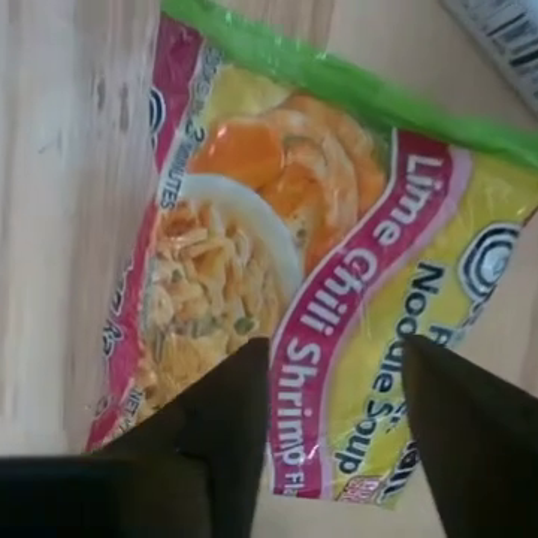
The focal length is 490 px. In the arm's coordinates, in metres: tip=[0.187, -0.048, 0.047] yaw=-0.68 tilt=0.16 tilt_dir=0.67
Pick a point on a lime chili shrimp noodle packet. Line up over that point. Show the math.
Lime chili shrimp noodle packet: pixel (311, 284)
Where the gripper would land: (331, 321)
Gap right in the picture ≈ -0.006 m
Gap up in the picture ≈ 0.011 m
Picture right, in the arm's axes = (cos(yaw), sin(yaw)) = (cos(-0.68), sin(-0.68)) = (0.778, -0.629)
Picture up, in the arm's axes = (-sin(yaw), cos(yaw)) = (0.629, 0.778)
Move = gap right × picture right + gap up × picture up = -0.006 × (0.778, -0.629) + 0.011 × (0.629, 0.778) = (0.002, 0.012) m
Goal = tip + move = (0.187, -0.048) + (0.002, 0.012) = (0.189, -0.036) m
Length of the move = √(0.002² + 0.012²) = 0.012 m
Lined up before the move (within 0.02 m)? 0.012 < 0.02, so yes
